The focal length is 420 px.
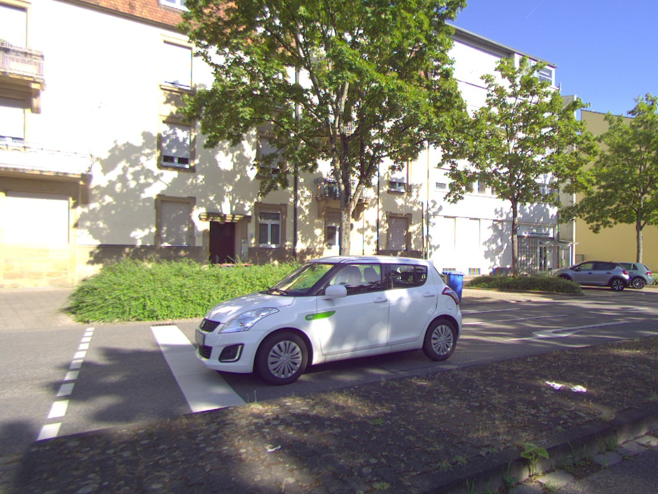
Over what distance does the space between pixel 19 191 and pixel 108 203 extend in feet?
9.84

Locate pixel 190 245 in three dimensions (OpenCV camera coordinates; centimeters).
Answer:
(-624, -6, 1979)

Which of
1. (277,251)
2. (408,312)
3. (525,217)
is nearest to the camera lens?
(408,312)

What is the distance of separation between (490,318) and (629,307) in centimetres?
573

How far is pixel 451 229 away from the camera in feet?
89.1

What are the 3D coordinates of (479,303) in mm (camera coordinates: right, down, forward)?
(5062, 1813, 13767)

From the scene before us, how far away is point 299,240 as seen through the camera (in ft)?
72.3

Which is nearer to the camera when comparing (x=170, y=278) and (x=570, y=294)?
(x=170, y=278)

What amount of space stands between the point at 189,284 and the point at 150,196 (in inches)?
363

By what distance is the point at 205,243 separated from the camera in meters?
20.1

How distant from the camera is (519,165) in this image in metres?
18.7

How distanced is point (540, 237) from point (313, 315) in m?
30.8

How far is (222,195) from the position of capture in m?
20.5

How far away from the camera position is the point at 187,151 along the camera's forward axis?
19.9 metres

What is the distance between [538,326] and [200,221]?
15613 mm

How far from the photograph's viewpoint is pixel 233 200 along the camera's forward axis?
20.7m

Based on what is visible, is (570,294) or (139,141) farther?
(139,141)

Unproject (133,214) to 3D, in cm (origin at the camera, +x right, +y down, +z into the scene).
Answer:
(-830, -133, 1883)

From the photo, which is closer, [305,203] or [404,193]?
[305,203]

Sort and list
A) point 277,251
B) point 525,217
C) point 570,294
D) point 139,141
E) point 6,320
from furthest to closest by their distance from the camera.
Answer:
point 525,217, point 277,251, point 139,141, point 570,294, point 6,320

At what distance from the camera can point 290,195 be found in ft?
72.1

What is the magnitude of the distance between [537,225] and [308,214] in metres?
19.3

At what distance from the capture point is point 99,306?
10307 mm
